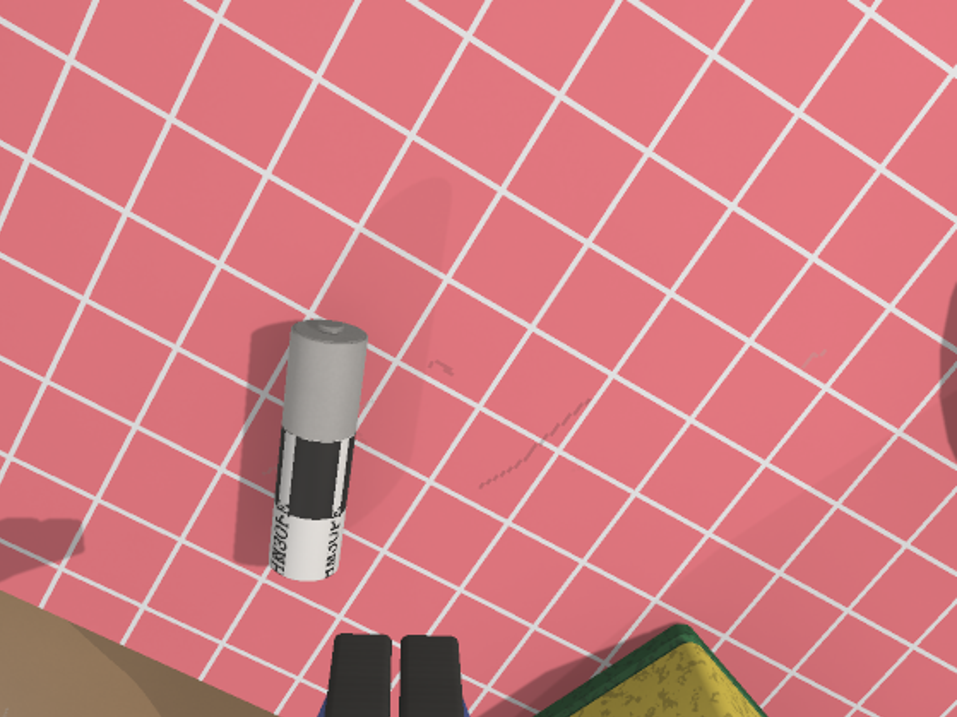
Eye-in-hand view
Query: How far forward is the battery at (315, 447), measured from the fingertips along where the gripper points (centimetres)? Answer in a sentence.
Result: In the gripper's forward direction, the gap from the tips to the battery at (315, 447) measures 6.5 cm.
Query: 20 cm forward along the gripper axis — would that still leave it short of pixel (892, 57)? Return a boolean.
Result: false
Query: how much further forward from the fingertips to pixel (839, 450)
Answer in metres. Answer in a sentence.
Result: Moving straight along its axis, the tool tip reaches the level of pixel (839, 450) after 0.081 m.
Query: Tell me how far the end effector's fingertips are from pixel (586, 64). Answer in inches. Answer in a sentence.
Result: Distance from the claw tips to pixel (586, 64) is estimated at 4.2 in.
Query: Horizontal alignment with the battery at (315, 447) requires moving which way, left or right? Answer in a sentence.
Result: The battery at (315, 447) lies to the gripper's left.
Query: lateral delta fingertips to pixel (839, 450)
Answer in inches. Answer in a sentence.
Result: The left/right displacement of pixel (839, 450) relative to the tool tip is 3.5 in right.
